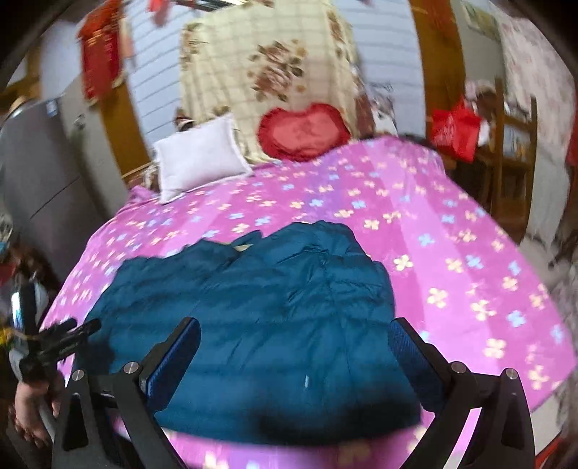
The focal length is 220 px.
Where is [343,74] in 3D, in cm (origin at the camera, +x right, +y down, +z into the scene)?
(24.5, -85.8, 77.1)

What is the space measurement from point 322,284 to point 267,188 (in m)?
0.523

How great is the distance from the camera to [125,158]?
1146 millimetres

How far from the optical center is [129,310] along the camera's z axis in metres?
0.291

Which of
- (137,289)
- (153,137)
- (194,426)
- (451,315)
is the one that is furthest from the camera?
(153,137)

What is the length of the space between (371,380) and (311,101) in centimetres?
121.1

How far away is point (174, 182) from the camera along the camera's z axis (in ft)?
2.758

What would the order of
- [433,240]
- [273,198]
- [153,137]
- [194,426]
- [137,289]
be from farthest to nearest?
[153,137] > [273,198] > [433,240] > [137,289] > [194,426]

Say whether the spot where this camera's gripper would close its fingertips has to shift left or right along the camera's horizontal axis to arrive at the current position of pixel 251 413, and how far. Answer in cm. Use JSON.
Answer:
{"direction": "left", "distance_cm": 3.9}

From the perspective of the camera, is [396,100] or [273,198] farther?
[396,100]

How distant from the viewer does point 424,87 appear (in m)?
0.839

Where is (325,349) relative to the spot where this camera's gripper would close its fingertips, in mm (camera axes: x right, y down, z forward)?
(34, 58, 81)

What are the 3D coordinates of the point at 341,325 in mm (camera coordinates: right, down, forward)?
(54, 75, 227)

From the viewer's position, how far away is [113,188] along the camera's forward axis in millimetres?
1307

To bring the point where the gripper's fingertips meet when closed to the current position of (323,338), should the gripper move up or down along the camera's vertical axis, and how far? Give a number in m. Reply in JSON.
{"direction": "down", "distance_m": 0.049}

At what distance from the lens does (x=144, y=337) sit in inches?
9.29

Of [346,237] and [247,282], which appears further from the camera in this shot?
[346,237]

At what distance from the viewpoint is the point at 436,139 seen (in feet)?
3.127

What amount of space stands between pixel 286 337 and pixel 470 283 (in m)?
0.334

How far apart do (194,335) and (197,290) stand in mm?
201

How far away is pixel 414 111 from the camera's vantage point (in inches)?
37.84

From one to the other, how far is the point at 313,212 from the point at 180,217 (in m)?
0.448

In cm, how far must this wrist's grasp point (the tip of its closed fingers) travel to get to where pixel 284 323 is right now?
11.6

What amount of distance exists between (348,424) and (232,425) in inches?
4.43

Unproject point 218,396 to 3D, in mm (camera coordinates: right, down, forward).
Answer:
(-72, 139, 182)

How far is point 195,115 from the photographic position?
88.8cm

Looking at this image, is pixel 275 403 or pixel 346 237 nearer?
pixel 275 403
